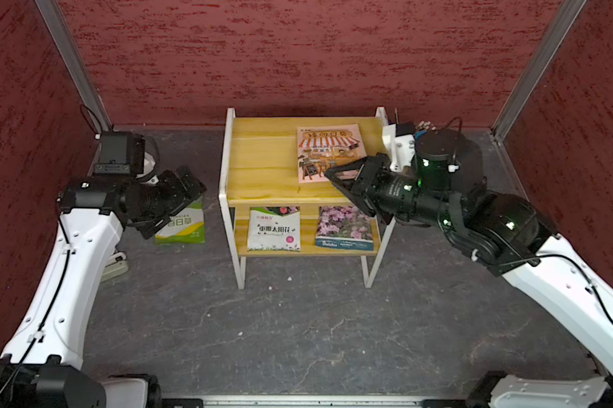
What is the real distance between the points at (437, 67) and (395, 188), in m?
0.684
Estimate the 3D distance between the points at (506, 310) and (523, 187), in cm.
41.8
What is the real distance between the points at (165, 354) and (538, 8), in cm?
113.8
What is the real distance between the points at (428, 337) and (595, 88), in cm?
65.0
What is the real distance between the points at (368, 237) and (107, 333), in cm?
57.4
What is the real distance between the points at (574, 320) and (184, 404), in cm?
65.8
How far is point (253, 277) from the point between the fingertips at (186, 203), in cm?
25.9
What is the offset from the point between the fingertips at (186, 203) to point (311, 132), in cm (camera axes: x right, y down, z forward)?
23.7, -13.4, -3.7
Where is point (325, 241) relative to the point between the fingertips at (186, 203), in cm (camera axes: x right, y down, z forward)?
26.7, 7.6, 1.3
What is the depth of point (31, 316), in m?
0.425
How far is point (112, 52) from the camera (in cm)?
106.7
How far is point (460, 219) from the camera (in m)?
0.471
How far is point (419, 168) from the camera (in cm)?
48.6
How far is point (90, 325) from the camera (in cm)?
86.9
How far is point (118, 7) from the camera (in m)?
0.973
